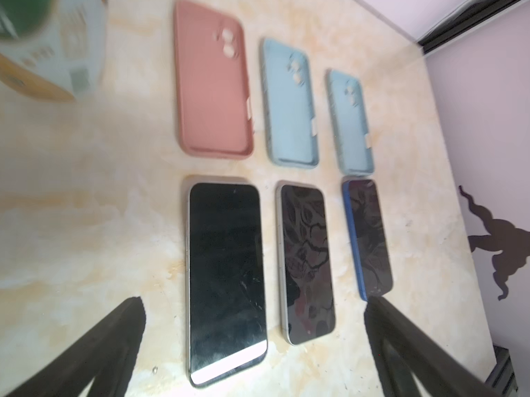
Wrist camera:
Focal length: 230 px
<question>how much further does the gripper need to advance to be level with the white-rimmed phone seen at (306, 289)
I need it in cm. Reply in plain English.</question>
<answer>Something like 10.6cm.</answer>
<question>How far are the gripper fingertips from the dark blue phone seen at (373, 278), in cm? Reply in plain English.</question>
<answer>Something like 27.7cm.</answer>
<question>quick check: the white-rimmed phone seen at (306, 289) left or right of the tool tip
Reply in plain English.</question>
<answer>That's right.</answer>
